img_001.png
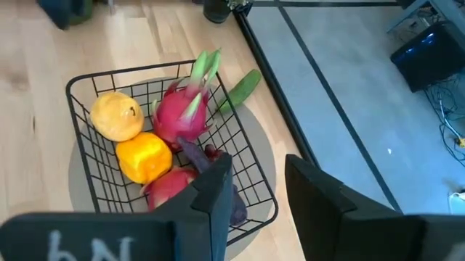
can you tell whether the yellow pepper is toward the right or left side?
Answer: Left.
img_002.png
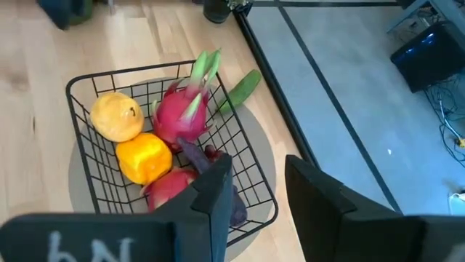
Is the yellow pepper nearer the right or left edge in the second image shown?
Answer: Left.
